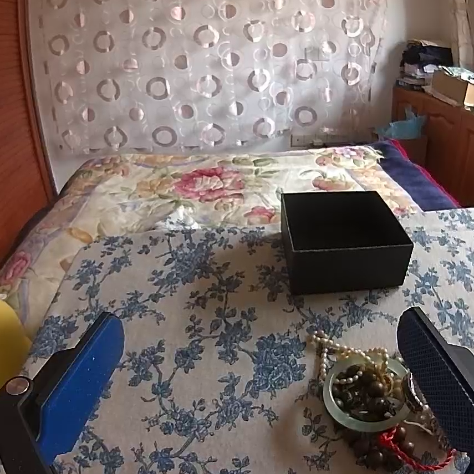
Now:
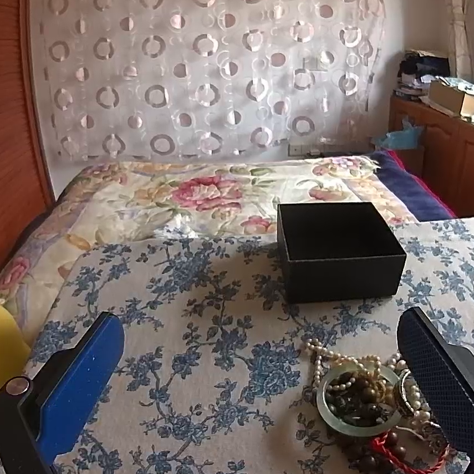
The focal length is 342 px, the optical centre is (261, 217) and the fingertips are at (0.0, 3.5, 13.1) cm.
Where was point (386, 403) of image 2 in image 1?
[394, 397]
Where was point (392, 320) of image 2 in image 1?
[398, 312]
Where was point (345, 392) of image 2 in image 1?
[352, 385]
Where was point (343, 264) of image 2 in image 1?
[349, 252]
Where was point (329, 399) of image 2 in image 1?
[335, 393]
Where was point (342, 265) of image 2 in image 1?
[347, 253]
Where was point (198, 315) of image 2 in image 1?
[201, 307]
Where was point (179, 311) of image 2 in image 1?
[182, 303]
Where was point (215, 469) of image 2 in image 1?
[219, 466]
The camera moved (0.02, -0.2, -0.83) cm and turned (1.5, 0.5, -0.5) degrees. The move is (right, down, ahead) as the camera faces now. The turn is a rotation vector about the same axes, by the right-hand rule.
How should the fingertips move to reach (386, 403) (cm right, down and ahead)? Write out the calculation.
Same point in image 1: (394, 397)
Lens distortion: too large to triangulate
Depth: about 22.4 cm
Right of the camera: about 9.7 cm
Down from the camera: about 14.5 cm
Offset = (right, down, depth) - fingertips = (9.7, 14.5, 22.4) - (0.0, 3.5, 13.1) = (9.7, 11.0, 9.3) cm
If I closed now, would that point be between the fingertips? no
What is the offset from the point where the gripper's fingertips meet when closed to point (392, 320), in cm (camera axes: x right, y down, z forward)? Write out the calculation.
Same point in image 1: (398, 312)
Lens distortion: too large to triangulate
Depth: about 32.8 cm
Right of the camera: about 13.8 cm
Down from the camera: about 10.9 cm
Offset = (right, down, depth) - fingertips = (13.8, 10.9, 32.8) - (0.0, 3.5, 13.1) = (13.8, 7.4, 19.7) cm
If I closed now, would that point be between the fingertips? no
